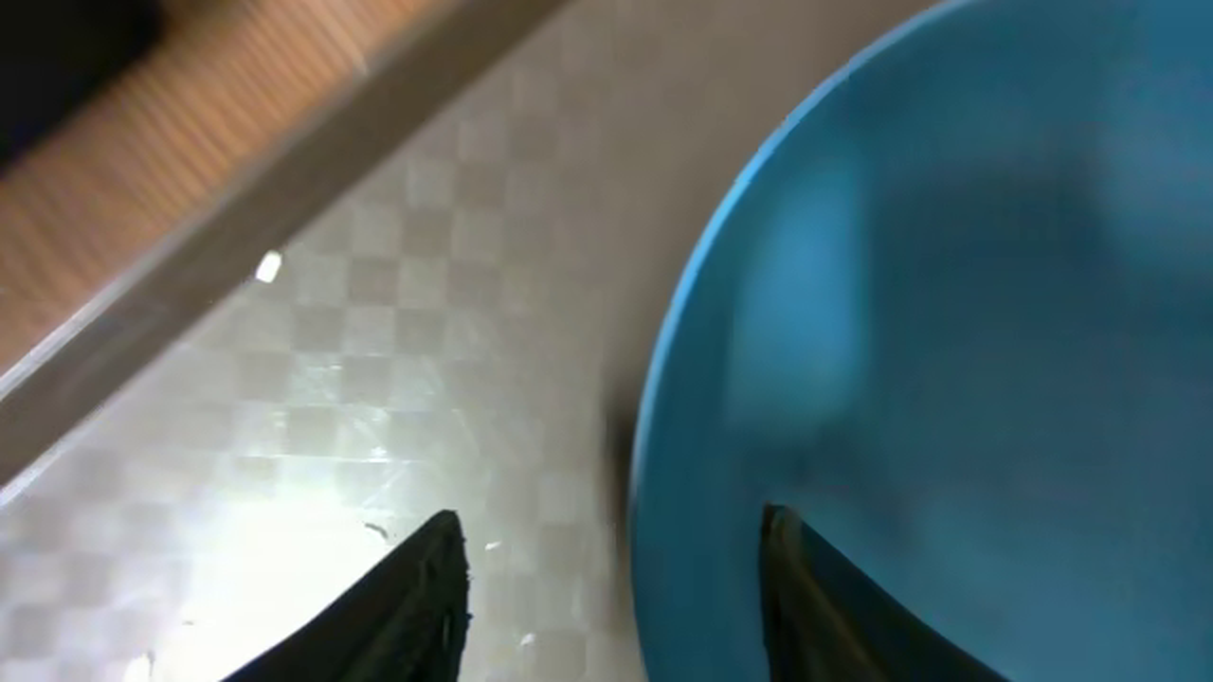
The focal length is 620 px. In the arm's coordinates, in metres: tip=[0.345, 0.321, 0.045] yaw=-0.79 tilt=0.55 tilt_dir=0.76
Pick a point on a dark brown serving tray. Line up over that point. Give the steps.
Dark brown serving tray: pixel (181, 161)
Where the gripper would land: (598, 511)
Offset right in the image ≈ -0.106 m
Offset up in the image ≈ 0.086 m
Image right, in the arm's axes = (cos(yaw), sin(yaw)) = (cos(-0.79), sin(-0.79)) = (0.704, -0.710)
Image up, in the arm's axes = (-sin(yaw), cos(yaw)) = (0.710, 0.704)
Move = offset right × image right + offset up × image up = -0.106 × (0.704, -0.710) + 0.086 × (0.710, 0.704) = (-0.014, 0.136) m
New position = tip + move = (0.345, 0.321) + (-0.014, 0.136) = (0.331, 0.457) m
Length of the move = √((-0.014)² + 0.136²) = 0.137 m
Lined up before the move (within 0.02 m)? 0.137 ≥ 0.02, so no
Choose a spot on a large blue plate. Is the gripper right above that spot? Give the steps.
Large blue plate: pixel (948, 285)
Where the gripper would land: (598, 511)
Offset right in the image ≈ 0.083 m
Offset up in the image ≈ 0.054 m
Image right, in the arm's axes = (cos(yaw), sin(yaw)) = (cos(-0.79), sin(-0.79)) = (0.704, -0.710)
Image up, in the arm's axes = (-sin(yaw), cos(yaw)) = (0.710, 0.704)
Move = offset right × image right + offset up × image up = 0.083 × (0.704, -0.710) + 0.054 × (0.710, 0.704) = (0.097, -0.021) m
New position = tip + move = (0.345, 0.321) + (0.097, -0.021) = (0.442, 0.300) m
Length of the move = √(0.097² + (-0.021)²) = 0.099 m
Lined up (within 0.02 m)? 0.099 ≥ 0.02, so no
